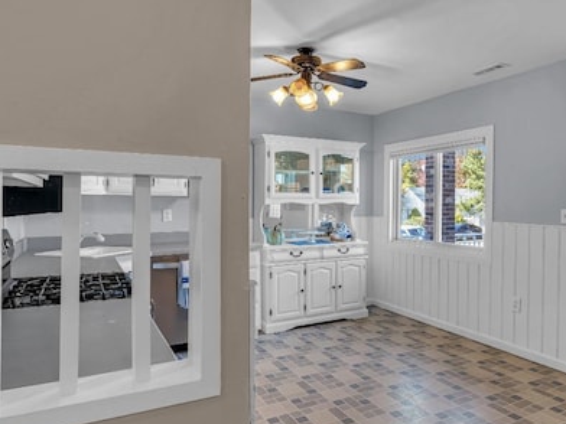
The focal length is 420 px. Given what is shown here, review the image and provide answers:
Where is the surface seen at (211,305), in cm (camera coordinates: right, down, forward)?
(-15, 21, 94)

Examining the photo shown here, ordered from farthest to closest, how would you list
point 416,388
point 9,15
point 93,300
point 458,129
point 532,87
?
1. point 458,129
2. point 532,87
3. point 416,388
4. point 93,300
5. point 9,15

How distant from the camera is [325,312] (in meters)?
4.43

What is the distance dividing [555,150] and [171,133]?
325 centimetres

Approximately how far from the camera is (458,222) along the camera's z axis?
4.13 meters

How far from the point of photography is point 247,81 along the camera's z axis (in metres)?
0.97

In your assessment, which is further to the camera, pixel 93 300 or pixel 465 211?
pixel 465 211

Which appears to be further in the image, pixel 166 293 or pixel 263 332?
pixel 263 332

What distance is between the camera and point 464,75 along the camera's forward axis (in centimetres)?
354

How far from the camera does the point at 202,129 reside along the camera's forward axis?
3.07ft

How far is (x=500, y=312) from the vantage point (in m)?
3.52

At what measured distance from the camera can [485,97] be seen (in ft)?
12.2

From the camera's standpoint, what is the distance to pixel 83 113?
0.85m

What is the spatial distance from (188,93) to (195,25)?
0.48ft

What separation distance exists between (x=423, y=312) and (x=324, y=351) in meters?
1.41

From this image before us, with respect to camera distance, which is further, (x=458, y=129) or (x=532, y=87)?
(x=458, y=129)

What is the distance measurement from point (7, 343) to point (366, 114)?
15.0 ft

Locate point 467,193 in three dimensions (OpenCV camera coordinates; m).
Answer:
(1.86, -0.18, 4.05)

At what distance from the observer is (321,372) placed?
3.14 metres

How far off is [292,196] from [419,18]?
2.33 m

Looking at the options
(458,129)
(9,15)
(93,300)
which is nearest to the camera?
(9,15)

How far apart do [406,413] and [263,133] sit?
308 centimetres

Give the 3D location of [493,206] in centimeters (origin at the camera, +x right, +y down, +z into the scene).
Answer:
(193, -4, 365)
